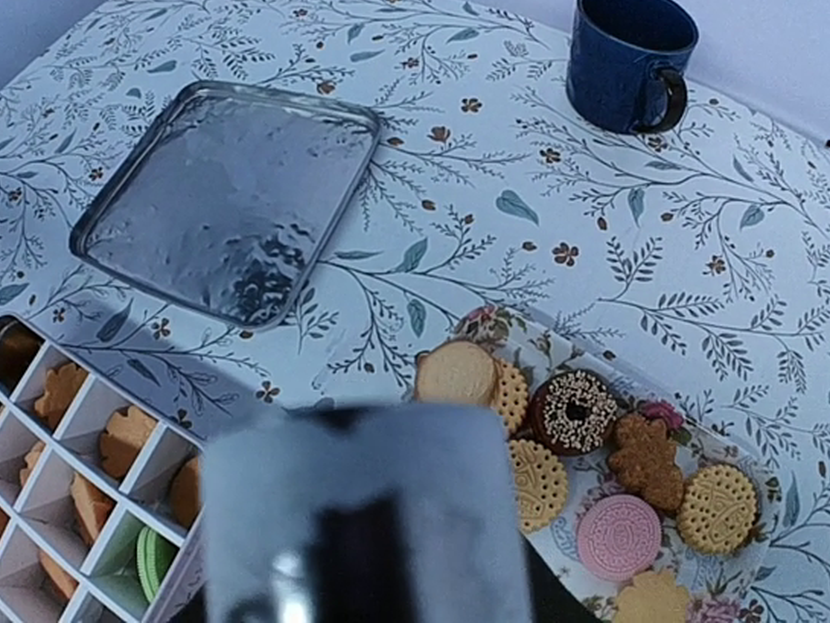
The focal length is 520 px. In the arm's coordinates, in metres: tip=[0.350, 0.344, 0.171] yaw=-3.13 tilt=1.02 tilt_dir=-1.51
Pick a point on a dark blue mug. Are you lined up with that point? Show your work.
Dark blue mug: pixel (617, 78)
Where the gripper would land if it went straight down: (408, 541)
Offset right in the image ≈ 0.159 m
Offset up in the image ≈ 0.257 m
Image right, in the arm's axes = (cos(yaw), sin(yaw)) = (cos(-3.13), sin(-3.13)) = (-1.000, -0.012)
Image up, in the arm's axes = (-sin(yaw), cos(yaw)) = (0.012, -1.000)
Move = offset right × image right + offset up × image up = 0.159 × (-1.000, -0.012) + 0.257 × (0.012, -1.000) = (-0.156, -0.259) m
Goal = tip + move = (0.350, 0.344) + (-0.156, -0.259) = (0.194, 0.085) m
Length of the move = √((-0.156)² + (-0.259)²) = 0.302 m
Lined up (within 0.02 m)? 0.302 ≥ 0.02, so no
